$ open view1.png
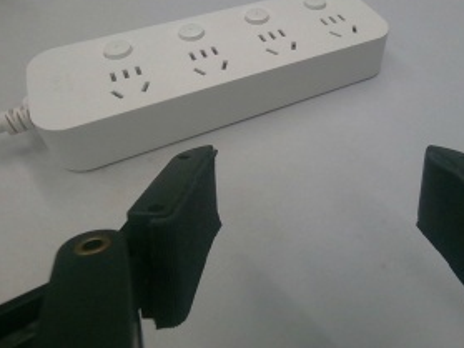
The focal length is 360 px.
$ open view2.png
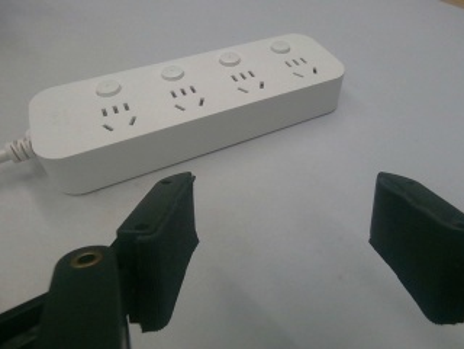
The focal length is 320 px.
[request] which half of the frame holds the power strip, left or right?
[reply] Left
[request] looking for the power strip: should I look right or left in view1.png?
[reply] Left
